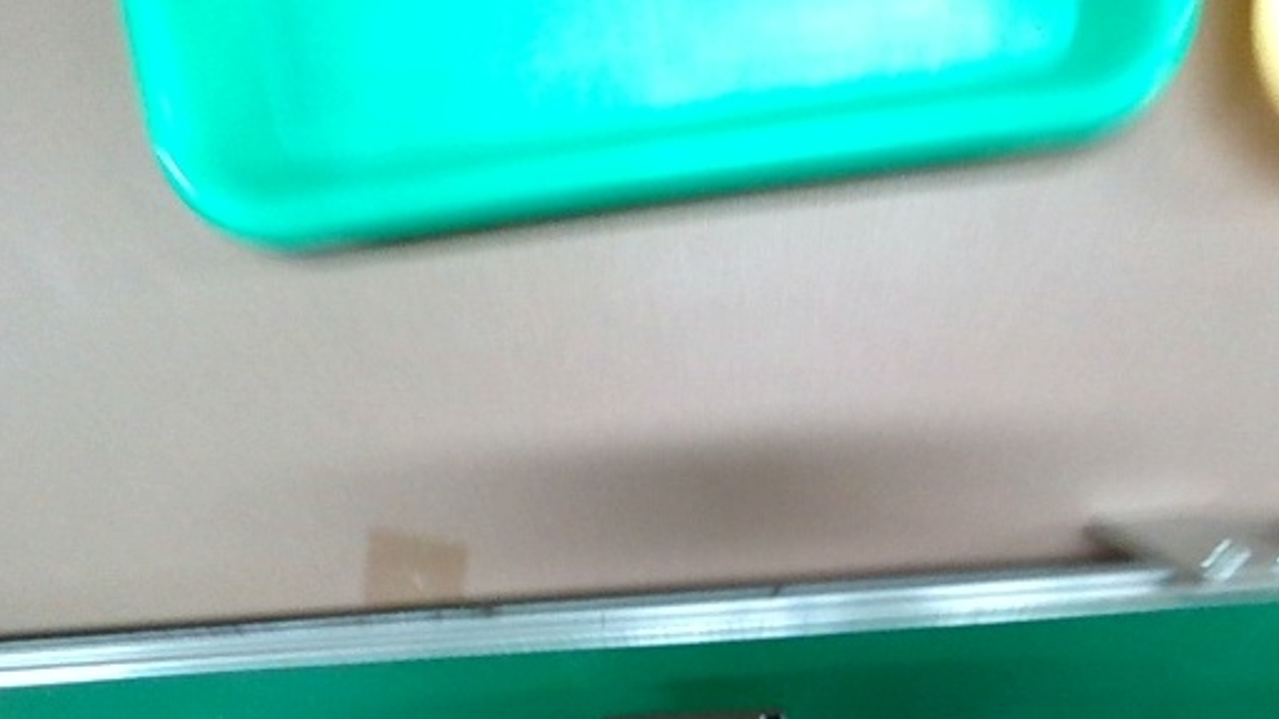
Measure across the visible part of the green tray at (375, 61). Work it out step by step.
True size: about 24.6 cm
Edges: (138, 67), (1172, 67)
Apparent size = 1172 - 138 = 1034 px
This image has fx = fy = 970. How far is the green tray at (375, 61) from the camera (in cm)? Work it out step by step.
Depth = focal length * true size / apparent size = 970 * 24.6 / 1034 = 23.1 cm
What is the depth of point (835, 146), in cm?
23.0
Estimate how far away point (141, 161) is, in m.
0.261
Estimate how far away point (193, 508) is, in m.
0.277
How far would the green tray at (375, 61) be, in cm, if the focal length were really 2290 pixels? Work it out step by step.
Depth = focal length * true size / apparent size = 2290 * 24.6 / 1034 = 54.5 cm
